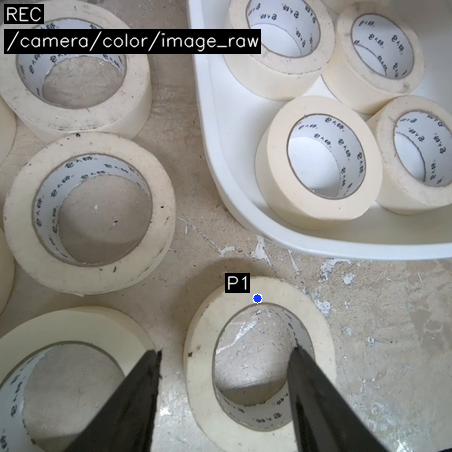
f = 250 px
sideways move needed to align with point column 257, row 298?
right 2.2cm
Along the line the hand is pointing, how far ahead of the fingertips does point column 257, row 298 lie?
8.5cm
